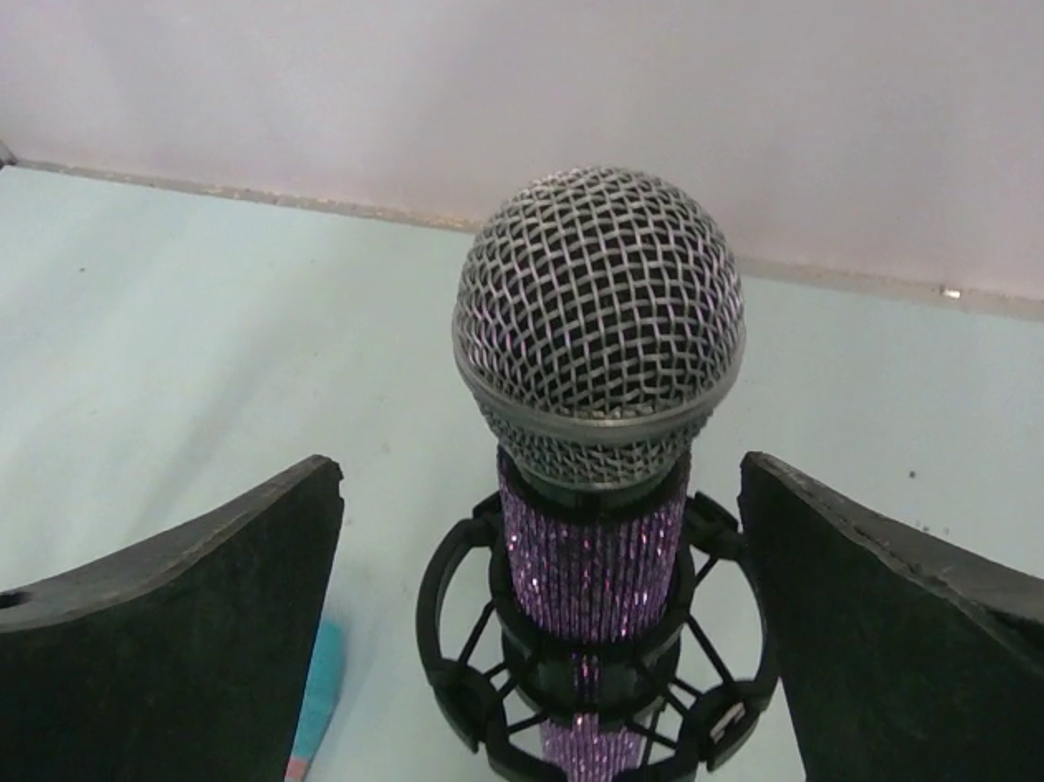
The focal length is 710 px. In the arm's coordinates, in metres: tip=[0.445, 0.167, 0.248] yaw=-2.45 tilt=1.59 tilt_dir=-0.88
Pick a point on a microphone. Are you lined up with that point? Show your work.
Microphone: pixel (596, 311)
Going straight down, the gripper lands at: (539, 469)
Gap right in the picture ≈ 0.014 m
Gap up in the picture ≈ -0.008 m (as if seen from straight overhead; perspective puts the point's pixel above the landing spot)
Picture right, in the arm's axes = (cos(yaw), sin(yaw)) = (cos(-2.45), sin(-2.45)) = (-0.770, -0.638)
Picture up, in the arm's axes = (-sin(yaw), cos(yaw)) = (0.638, -0.770)
Move = gap right × picture right + gap up × picture up = 0.014 × (-0.770, -0.638) + (-0.008) × (0.638, -0.770) = (-0.016, -0.003) m
Target = tip + move = (0.445, 0.167) + (-0.016, -0.003) = (0.429, 0.164) m
Length of the move = √((-0.016)² + (-0.003)²) = 0.016 m
Lined up (within 0.02 m)? 0.016 < 0.02, so yes
